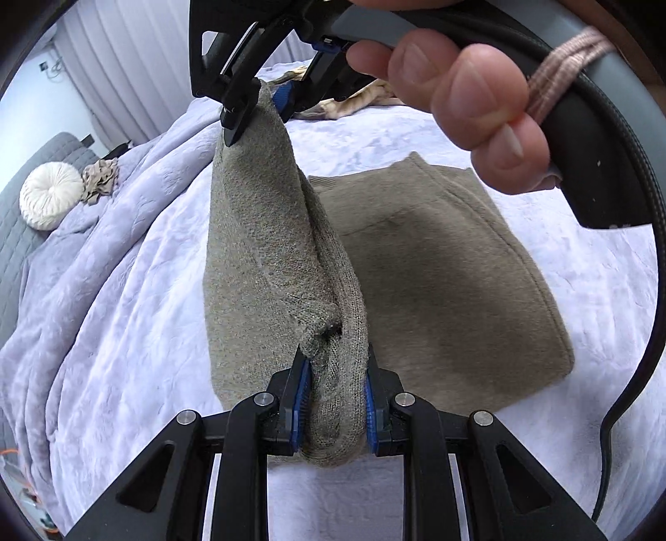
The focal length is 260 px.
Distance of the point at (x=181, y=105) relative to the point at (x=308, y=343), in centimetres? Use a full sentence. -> distance from the point at (x=308, y=343) to the point at (x=181, y=105) is roughly 186.8cm
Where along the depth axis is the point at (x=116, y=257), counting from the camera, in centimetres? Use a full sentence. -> Relative to the camera, the point at (x=116, y=257) sits at a depth of 36.1cm.
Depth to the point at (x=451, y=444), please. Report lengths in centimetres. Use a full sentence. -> The point at (x=451, y=444) lies at roughly 6.3cm from the camera.
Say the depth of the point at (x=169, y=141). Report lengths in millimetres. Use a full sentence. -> The distance from the camera to the point at (x=169, y=141) is 465mm.
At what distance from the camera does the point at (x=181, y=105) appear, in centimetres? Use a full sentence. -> The point at (x=181, y=105) appears at a camera distance of 114.6cm.
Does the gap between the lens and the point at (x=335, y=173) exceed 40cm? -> No
